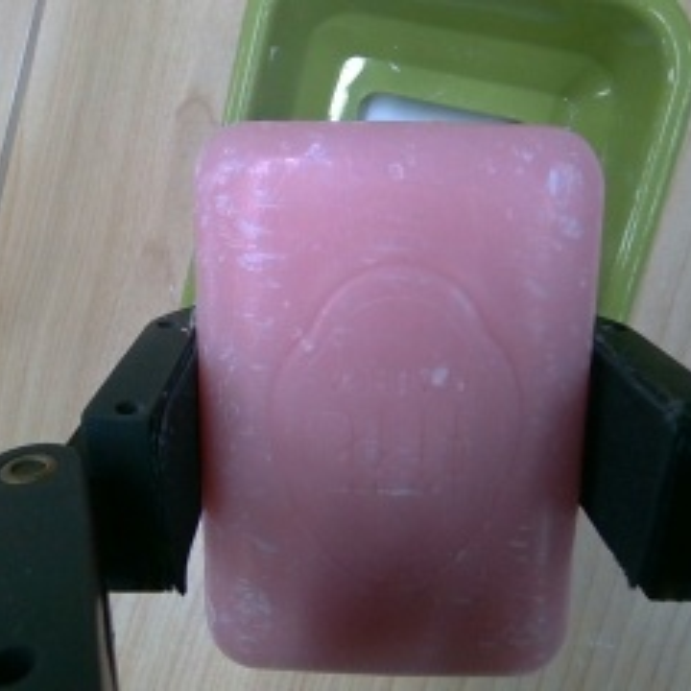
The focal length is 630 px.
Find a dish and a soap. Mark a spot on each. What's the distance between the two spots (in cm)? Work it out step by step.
Dish: at (631, 84), depth ≈ 12.7 cm
Soap: at (398, 390), depth ≈ 7.6 cm
Difference across the image ≈ 8.0 cm
Depth difference = 12.7 − 7.6 = 5.1 cm
Total distance = √(difference across the image² + depth difference²) = √(8.0² + 5.1²) = 9.5 cm
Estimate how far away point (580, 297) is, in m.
0.077
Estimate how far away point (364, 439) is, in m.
0.078
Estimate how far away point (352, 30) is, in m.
0.141
